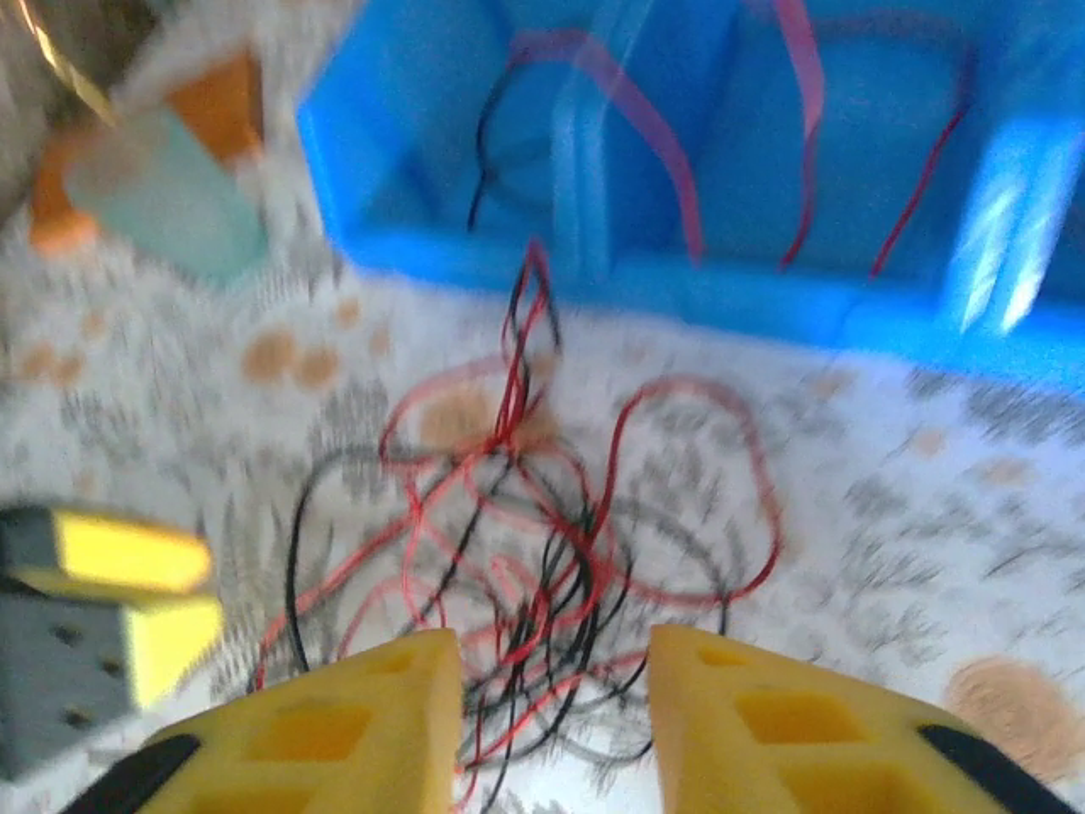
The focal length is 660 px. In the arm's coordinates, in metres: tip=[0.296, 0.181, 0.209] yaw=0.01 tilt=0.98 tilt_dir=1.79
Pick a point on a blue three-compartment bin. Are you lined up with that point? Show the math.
Blue three-compartment bin: pixel (678, 289)
Where the gripper would land if lowered straight down: (703, 728)
Gap right in the image ≈ 0.018 m (measured parallel to the ground, though from here the point appears left of the landing spot)
Gap up in the image ≈ 0.165 m
Image right, in the arm's axes = (cos(yaw), sin(yaw)) = (cos(0.01), sin(0.01)) = (1.000, 0.010)
Image up, in the arm's axes = (-sin(yaw), cos(yaw)) = (-0.010, 1.000)
Move = gap right × image right + gap up × image up = 0.018 × (1.000, 0.010) + 0.165 × (-0.010, 1.000) = (0.016, 0.165) m
New position = tip + move = (0.296, 0.181) + (0.016, 0.165) = (0.312, 0.346) m
Distance to move = √(0.016² + 0.165²) = 0.166 m
Lined up (within 0.02 m)? 0.166 ≥ 0.02, so no
